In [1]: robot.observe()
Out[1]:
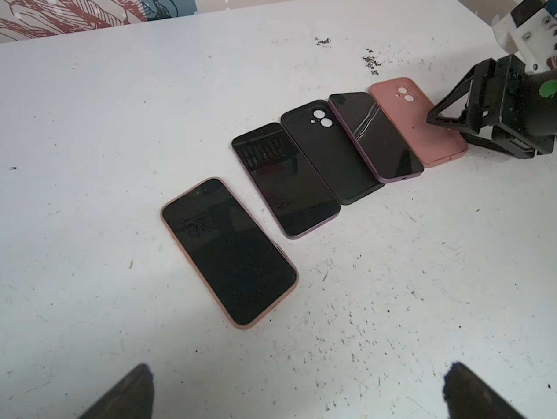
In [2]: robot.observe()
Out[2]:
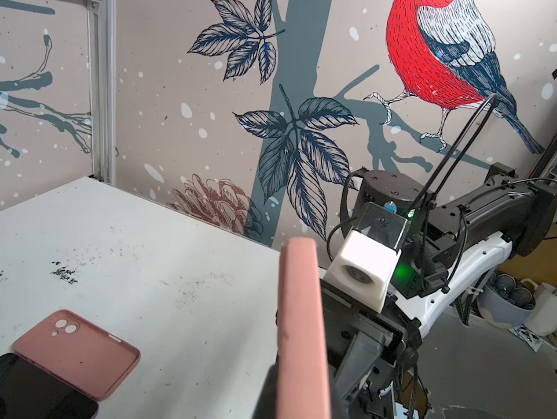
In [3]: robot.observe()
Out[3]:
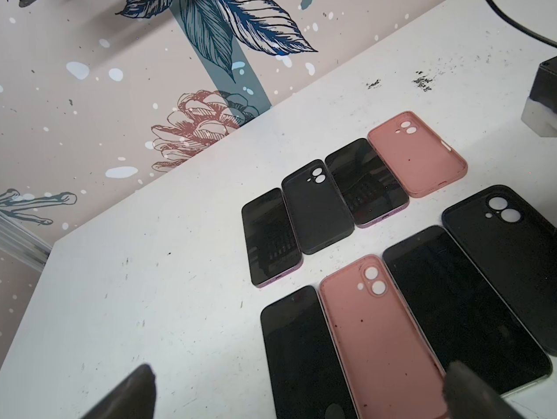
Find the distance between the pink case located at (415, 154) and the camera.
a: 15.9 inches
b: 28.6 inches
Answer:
a
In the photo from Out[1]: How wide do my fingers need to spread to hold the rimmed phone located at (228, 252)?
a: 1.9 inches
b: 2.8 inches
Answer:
b
